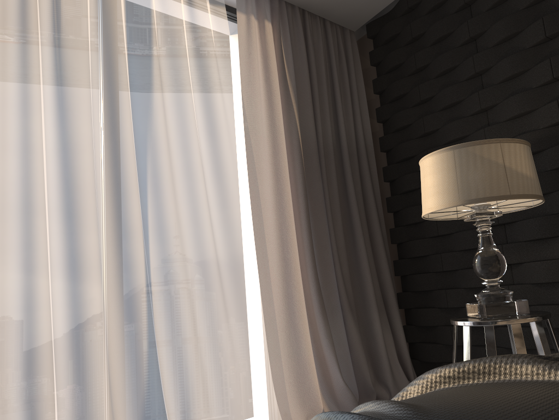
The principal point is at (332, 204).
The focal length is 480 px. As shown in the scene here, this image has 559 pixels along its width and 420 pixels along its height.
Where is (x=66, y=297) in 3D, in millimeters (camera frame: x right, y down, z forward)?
(-1034, 359, 1867)

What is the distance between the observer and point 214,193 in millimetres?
2412

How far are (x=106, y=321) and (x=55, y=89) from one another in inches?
38.3

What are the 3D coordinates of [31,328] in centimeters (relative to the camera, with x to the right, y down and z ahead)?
(-107, 44, 171)

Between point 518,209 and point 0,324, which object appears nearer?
point 0,324

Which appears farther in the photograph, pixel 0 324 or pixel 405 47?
pixel 405 47

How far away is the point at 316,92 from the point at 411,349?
1.66 m

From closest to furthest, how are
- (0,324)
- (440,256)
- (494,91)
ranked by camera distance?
(0,324) < (494,91) < (440,256)

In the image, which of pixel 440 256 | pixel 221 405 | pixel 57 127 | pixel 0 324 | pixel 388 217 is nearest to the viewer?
pixel 0 324

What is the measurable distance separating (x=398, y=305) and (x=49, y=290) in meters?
1.89

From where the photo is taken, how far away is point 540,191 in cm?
177

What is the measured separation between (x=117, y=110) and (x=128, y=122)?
7cm

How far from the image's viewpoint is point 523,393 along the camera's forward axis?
0.58m

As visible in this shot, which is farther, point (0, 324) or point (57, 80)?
point (57, 80)

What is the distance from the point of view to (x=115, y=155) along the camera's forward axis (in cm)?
206

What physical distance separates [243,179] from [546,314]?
156 cm

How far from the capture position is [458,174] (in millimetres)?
1731

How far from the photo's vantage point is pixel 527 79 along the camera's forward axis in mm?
2295

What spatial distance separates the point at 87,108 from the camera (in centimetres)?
197

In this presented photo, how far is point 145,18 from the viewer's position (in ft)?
7.43

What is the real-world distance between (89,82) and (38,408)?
1258 millimetres

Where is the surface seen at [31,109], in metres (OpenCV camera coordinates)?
(-1.14, -0.36, 1.83)

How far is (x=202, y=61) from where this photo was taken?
2466 mm
